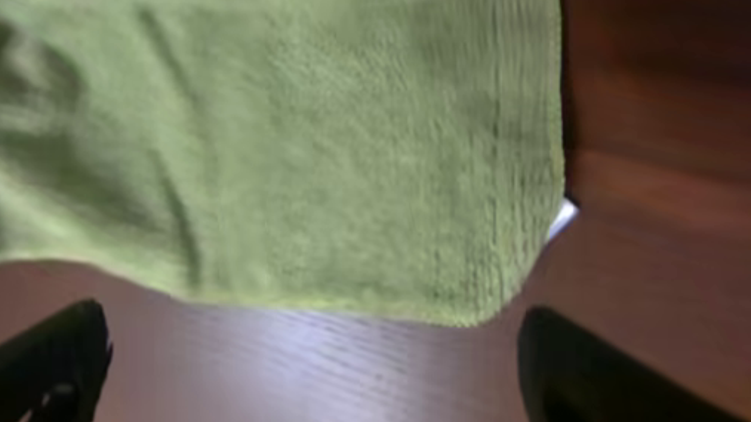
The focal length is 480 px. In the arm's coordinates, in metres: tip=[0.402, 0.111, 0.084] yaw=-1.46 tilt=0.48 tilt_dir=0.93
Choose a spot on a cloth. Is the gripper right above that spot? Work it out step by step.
Cloth: at (215, 98)
Going straight down, the gripper lands at: (396, 232)
Error right in the picture ≈ -0.078 m
Error up in the picture ≈ 0.050 m
Picture right, in the arm's axes = (cos(yaw), sin(yaw)) = (cos(-1.46), sin(-1.46)) = (0.111, -0.994)
Picture up, in the arm's axes = (-sin(yaw), cos(yaw)) = (0.994, 0.111)
Move = error right × picture right + error up × picture up = -0.078 × (0.111, -0.994) + 0.050 × (0.994, 0.111) = (0.041, 0.083) m
Target = tip + move = (0.402, 0.111) + (0.041, 0.083) = (0.443, 0.194) m
Length of the move = √(0.041² + 0.083²) = 0.093 m
Lined up (within 0.02 m)? 0.093 ≥ 0.02, so no
